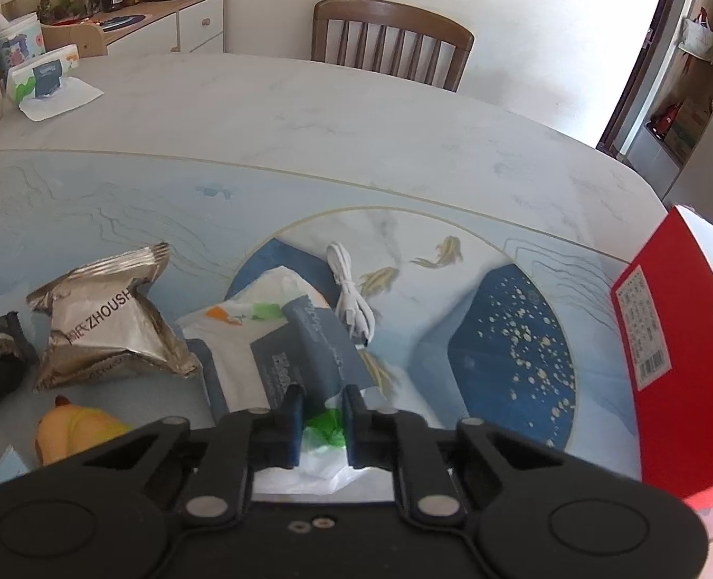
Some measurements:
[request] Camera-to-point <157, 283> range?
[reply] 232 millimetres
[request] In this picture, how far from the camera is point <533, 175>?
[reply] 406 millimetres
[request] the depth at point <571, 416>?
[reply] 222 millimetres
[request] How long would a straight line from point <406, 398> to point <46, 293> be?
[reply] 210 millimetres
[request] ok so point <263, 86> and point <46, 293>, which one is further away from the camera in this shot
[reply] point <263, 86>
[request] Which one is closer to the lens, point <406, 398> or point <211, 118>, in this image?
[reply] point <406, 398>
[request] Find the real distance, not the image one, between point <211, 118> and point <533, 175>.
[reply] 361 millimetres
